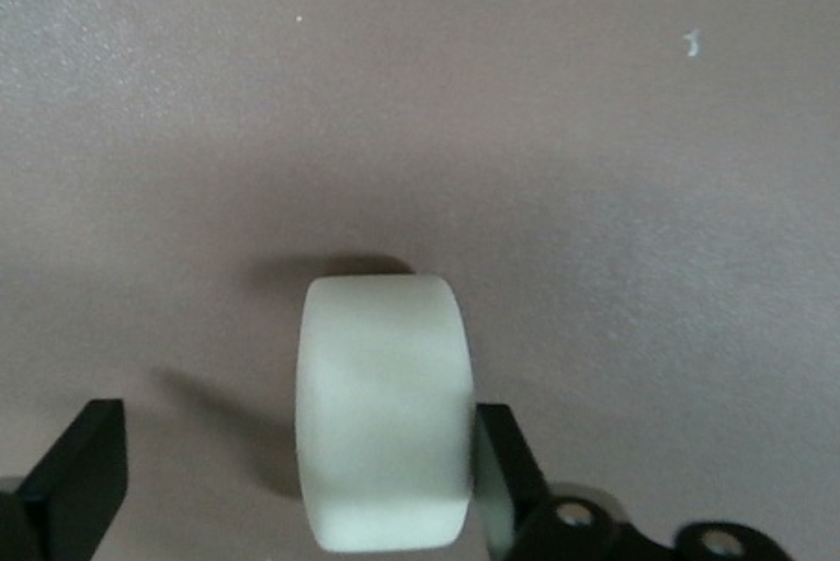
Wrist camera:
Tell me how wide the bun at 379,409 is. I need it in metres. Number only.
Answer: 0.036
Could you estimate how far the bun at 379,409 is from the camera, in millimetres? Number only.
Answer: 141
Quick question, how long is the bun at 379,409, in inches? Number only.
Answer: 2.2
